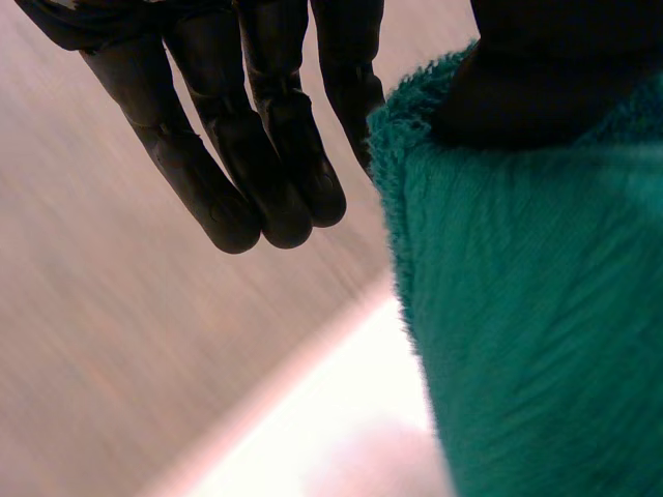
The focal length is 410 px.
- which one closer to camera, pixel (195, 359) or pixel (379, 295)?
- Pixel (195, 359).
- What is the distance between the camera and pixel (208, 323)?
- Approx. 50.6 centimeters.
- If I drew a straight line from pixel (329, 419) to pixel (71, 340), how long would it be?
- Approx. 30.5 centimeters.
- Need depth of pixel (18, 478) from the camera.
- Approx. 44.0 centimeters.
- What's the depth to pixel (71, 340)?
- Approx. 44.9 centimeters.
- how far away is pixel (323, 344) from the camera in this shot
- Approx. 55.9 centimeters.
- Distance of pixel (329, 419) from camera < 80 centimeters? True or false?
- True.
